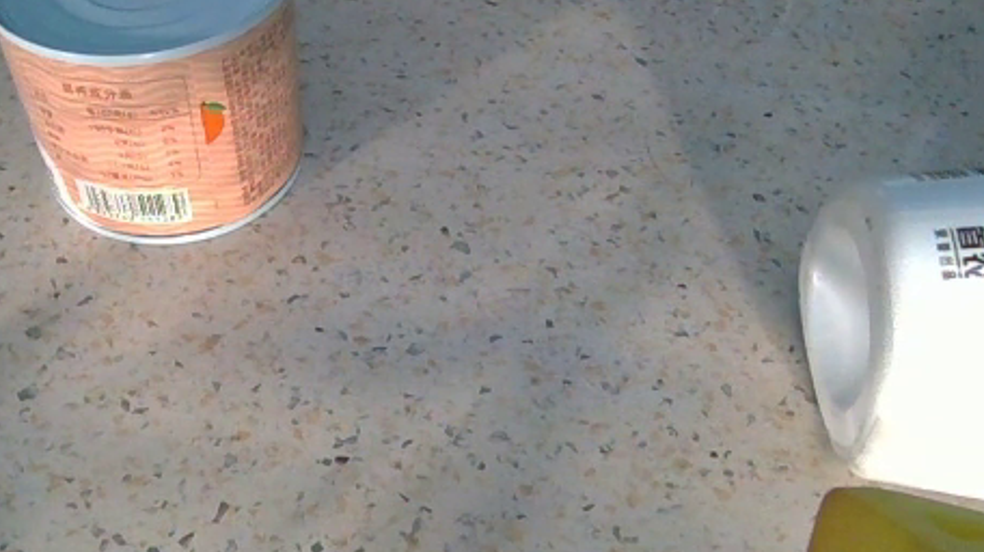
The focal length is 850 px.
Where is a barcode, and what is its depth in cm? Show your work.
Location: (165, 203)
Endpoints: (81, 199), (191, 208)
Span in pixels = √((191 − 81)² + (208 − 199)²) = 110 px
Real span ≈ 2.9 cm
Depth = focal length × real span ÷ span in pixels = 850 × 2.9 ÷ 110 = 22.4 cm
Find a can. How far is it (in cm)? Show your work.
Location: (137, 3)
Endpoints: (11, 73), (295, 58)
Span in pixels = √((295 − 11)² + (73 − 58)²) = 284 px
Real span ≈ 6.7 cm
Depth = focal length × real span ÷ span in pixels = 850 × 6.7 ÷ 284 = 20.1 cm
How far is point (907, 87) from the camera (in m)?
0.281
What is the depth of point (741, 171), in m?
0.251
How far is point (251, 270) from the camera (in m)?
0.221
